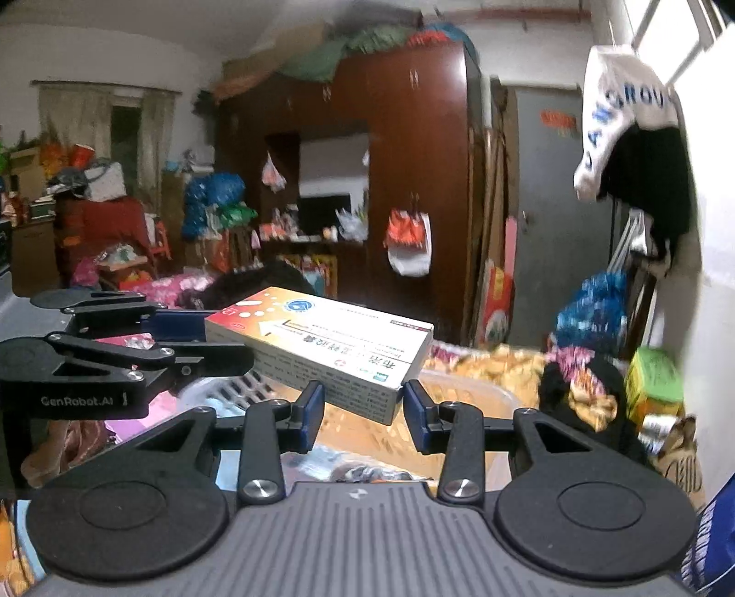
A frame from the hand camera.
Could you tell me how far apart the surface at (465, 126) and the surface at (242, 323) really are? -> 7.6 ft
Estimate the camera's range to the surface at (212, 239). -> 9.4 ft
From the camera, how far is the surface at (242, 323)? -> 0.6 ft
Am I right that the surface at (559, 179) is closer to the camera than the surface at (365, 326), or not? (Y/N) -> N
